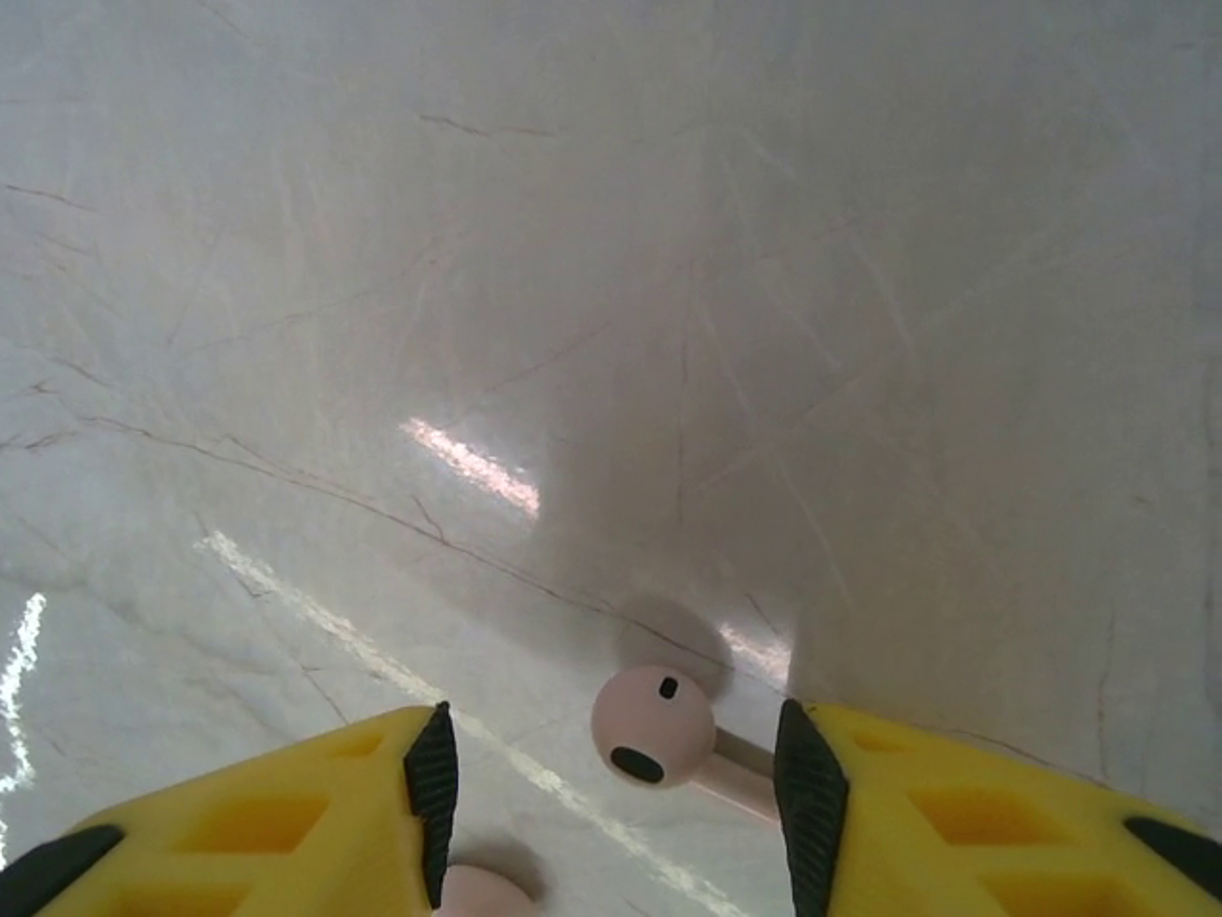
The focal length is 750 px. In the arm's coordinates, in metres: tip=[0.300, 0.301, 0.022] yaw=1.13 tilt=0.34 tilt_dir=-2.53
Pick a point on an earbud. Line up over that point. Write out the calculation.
Earbud: at (653, 726)
Where the gripper would land: (618, 733)
Offset right in the picture ≈ 0.004 m
Offset up in the picture ≈ 0.002 m
Picture right, in the arm's axes = (cos(yaw), sin(yaw)) = (cos(1.13), sin(1.13)) = (0.427, 0.904)
Picture up, in the arm's axes = (-sin(yaw), cos(yaw)) = (-0.904, 0.427)
Move = offset right × picture right + offset up × picture up = 0.004 × (0.427, 0.904) + 0.002 × (-0.904, 0.427) = (0.000, 0.004) m
New position = tip + move = (0.300, 0.301) + (0.000, 0.004) = (0.300, 0.305) m
Length of the move = √(0.000² + 0.004²) = 0.004 m
Lined up already (within 0.02 m)? 0.004 < 0.02, so yes
